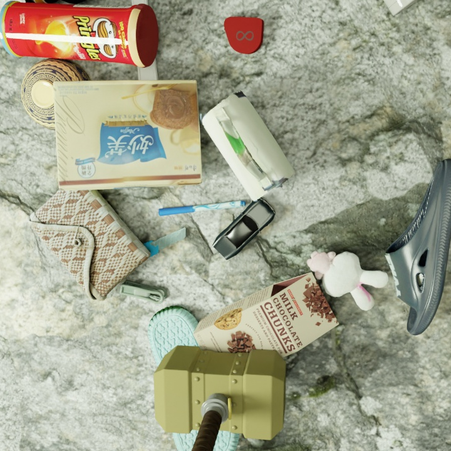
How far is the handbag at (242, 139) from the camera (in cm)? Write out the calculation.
Edge pixels: (220, 101), (276, 187)
Physical span: about 14.4 cm
Apparent span = sqrt((276 - 220)^2 + (187 - 101)^2) = 103 px
Focal length: about 570 px
Distance = focal length * physical span / apparent span = 570 * 14.4 / 103 = 79.7 cm
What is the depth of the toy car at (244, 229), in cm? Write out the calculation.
Edge pixels: (219, 253), (269, 204)
Physical span: about 11.0 cm
Apparent span = sqrt((269 - 219)^2 + (253 - 204)^2) = 70 px
Distance = focal length * physical span / apparent span = 570 * 11.0 / 70 = 89.6 cm
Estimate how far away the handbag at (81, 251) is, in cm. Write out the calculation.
Edge pixels: (51, 196), (124, 280)
Physical span: about 17.8 cm
Apparent span = sqrt((124 - 51)^2 + (280 - 196)^2) = 111 px
Distance = focal length * physical span / apparent span = 570 * 17.8 / 111 = 91.4 cm
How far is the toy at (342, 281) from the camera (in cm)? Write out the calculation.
Edge pixels: (306, 261), (374, 302)
Physical span: about 12.3 cm
Apparent span = sqrt((374 - 306)^2 + (302 - 261)^2) = 79 px
Distance = focal length * physical span / apparent span = 570 * 12.3 / 79 = 88.7 cm
